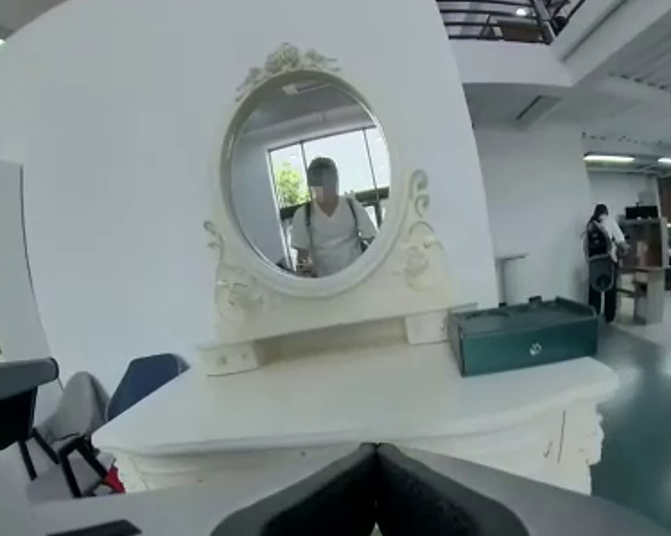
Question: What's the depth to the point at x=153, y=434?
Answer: Around 15.7 inches.

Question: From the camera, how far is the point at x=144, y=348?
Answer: Around 34.7 inches.

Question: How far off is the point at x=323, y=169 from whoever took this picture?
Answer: Around 29.1 inches.

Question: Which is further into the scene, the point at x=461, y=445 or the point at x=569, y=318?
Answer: The point at x=569, y=318.

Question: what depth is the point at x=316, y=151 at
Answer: Around 29.1 inches.

